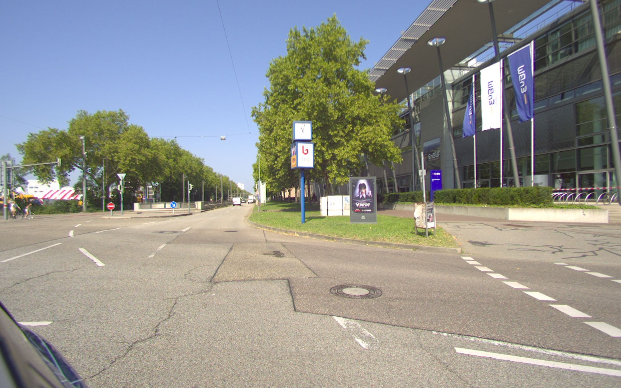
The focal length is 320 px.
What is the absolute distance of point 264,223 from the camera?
720 inches

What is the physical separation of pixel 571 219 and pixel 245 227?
56.6 feet

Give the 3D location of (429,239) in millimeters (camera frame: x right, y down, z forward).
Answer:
(4086, 1475, 10624)

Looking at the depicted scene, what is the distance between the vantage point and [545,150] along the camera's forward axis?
3051cm

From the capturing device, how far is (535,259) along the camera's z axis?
8094 millimetres

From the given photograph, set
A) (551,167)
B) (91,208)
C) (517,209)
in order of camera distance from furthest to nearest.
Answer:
(91,208), (551,167), (517,209)

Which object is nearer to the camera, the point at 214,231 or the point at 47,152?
the point at 214,231

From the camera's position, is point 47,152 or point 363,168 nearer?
point 363,168

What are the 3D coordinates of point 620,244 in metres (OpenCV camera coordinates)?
(9.46, 1.50, 9.71)

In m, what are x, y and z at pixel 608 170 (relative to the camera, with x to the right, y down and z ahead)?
(23.66, -1.67, 25.23)

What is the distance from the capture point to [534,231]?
1292cm

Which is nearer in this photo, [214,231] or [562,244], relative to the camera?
[562,244]

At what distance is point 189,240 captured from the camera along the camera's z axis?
11.5m

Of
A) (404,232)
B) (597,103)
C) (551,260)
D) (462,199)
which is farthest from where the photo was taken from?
(597,103)

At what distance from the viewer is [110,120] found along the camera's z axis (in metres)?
55.6

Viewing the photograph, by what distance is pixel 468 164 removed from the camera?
41881 mm

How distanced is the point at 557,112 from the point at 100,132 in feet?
205

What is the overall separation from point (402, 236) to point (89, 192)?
56837 millimetres

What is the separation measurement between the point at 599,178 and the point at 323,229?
28287 millimetres

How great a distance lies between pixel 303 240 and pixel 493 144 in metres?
34.0

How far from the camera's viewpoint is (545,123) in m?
31.0

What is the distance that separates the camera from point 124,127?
57.0 metres

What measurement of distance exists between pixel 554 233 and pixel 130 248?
1477 centimetres
